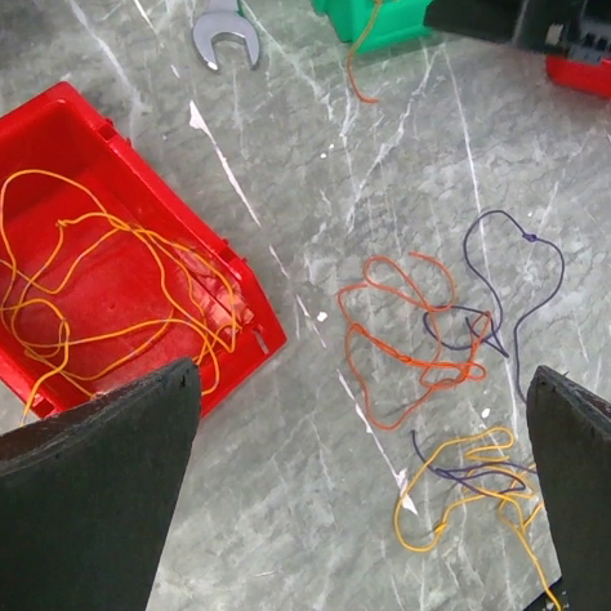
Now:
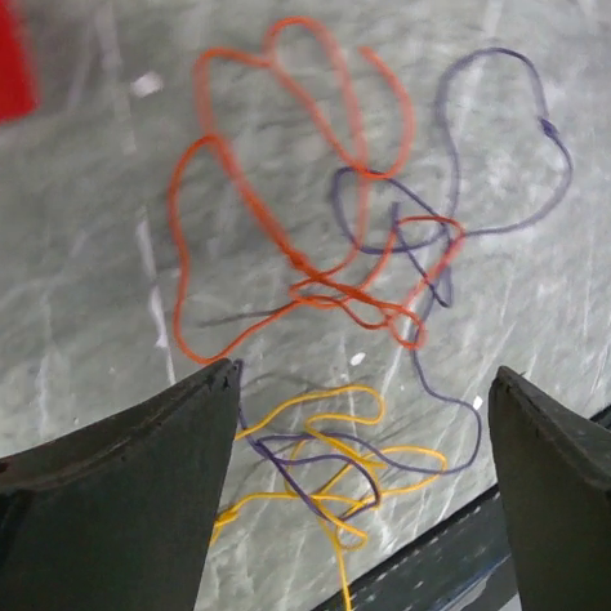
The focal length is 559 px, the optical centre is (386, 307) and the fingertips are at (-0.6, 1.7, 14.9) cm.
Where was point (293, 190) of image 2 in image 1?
[405, 333]
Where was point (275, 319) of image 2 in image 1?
[422, 402]
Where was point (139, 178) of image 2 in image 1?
[332, 356]
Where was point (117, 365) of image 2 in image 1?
[352, 446]
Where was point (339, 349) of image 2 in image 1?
[471, 410]
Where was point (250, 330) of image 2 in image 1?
[410, 410]
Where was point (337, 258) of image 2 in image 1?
[444, 359]
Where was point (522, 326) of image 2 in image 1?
[609, 358]
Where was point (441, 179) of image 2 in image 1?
[489, 293]
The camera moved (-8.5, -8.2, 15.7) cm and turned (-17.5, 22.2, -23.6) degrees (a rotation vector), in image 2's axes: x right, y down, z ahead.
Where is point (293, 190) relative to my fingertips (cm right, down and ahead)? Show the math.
Match in image 1: (405, 333)
Lens distortion: small
With the camera's turn undone = (405, 333) rotated by (17.5, -22.2, 23.6) degrees = (206, 116)
Disparity in x = 206 − 293 = -87 px
Pixels from centre = 206 − 386 = -180 px
Depth = (focal length × move right − pixels from centre × move ahead) / disparity = (559 × (-8.5) − (-180) × 15.7) / (-87) = (-4751.5 − (-2826)) / (-87) = -1925.5 / (-87) = 22.1 cm
Right of the camera = (x − centre x) × depth / focal length = (293 − 386) × 22.1 / 559 = -3.7 cm
Down from the camera = (y − centre y) × depth / focal length = (190 − 307) × 22.1 / 559 = -4.6 cm
From the fingertips = (right, down, depth) − fingertips = (-3.7, -4.6, 22.1) − (-0.6, 1.7, 14.9) = (-3.1, -6.3, 7.2) cm
Between the fingers? no
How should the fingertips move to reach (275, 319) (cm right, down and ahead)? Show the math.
Match in image 1: (422, 402)
Lens distortion: small
With the camera's turn undone = (422, 402) rotated by (17.5, -22.2, 23.6) degrees = (196, 193)
Disparity in y = 193 − 319 = -126 px
Pixels from centre = 193 − 307 = -114 px
Depth = (focal length × move down − pixels from centre × move ahead) / disparity = (559 × (-8.2) − (-114) × 15.7) / (-126) = (-4583.8 − (-1789.8)) / (-126) = -2794 / (-126) = 22.2 cm
Right of the camera = (x − centre x) × depth / focal length = (275 − 386) × 22.2 / 559 = -4.4 cm
Down from the camera = (y − centre y) × depth / focal length = (319 − 307) × 22.2 / 559 = 0.5 cm
From the fingertips = (right, down, depth) − fingertips = (-4.4, 0.5, 22.2) − (-0.6, 1.7, 14.9) = (-3.8, -1.2, 7.3) cm
Between the fingers? no
